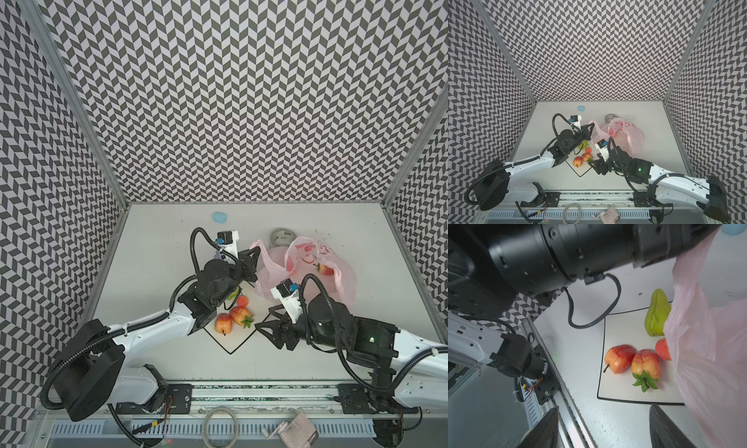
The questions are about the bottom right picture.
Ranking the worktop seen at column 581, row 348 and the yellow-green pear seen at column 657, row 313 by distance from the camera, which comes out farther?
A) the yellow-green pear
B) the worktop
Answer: B
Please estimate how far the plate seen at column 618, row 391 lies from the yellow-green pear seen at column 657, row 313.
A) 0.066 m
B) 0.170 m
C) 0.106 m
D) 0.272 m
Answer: B
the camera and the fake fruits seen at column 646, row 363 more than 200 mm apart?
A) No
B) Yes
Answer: B
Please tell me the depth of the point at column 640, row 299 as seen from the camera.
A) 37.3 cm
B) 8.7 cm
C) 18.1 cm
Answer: A
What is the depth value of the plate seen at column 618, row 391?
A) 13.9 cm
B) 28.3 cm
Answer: B
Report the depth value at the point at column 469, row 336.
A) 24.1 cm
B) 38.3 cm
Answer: A
